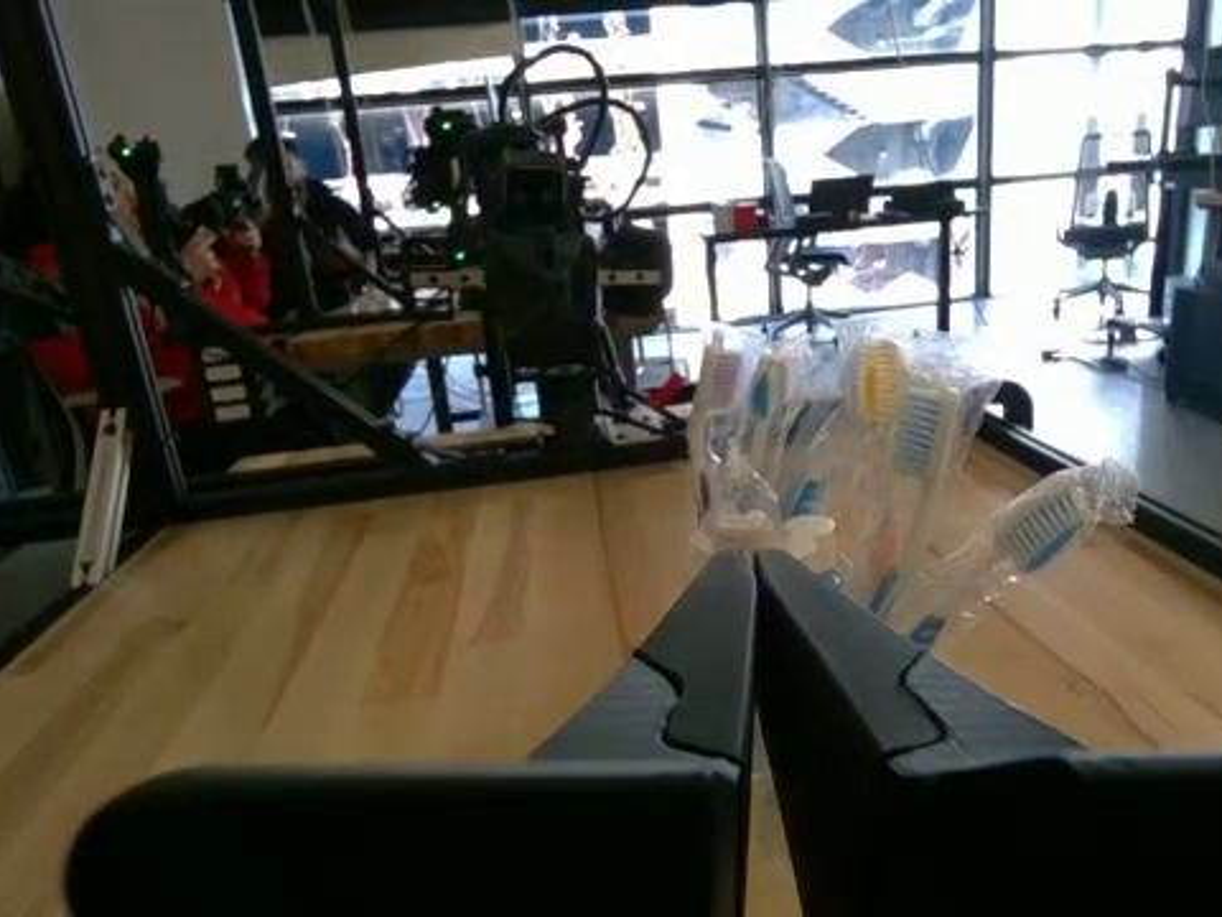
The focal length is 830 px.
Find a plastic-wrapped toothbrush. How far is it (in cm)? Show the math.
Location: (1083, 497)
Edge pixels: (993, 517), (1028, 573)
Apparent span = √((1028 − 993)² + (573 − 517)²) = 66 px
True span ≈ 1.9 cm
Distance = focal length × true span / apparent span = 830 × 1.9 / 66 = 23.9 cm
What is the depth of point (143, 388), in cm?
65.9
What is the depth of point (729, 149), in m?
4.198
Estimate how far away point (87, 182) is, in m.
0.610
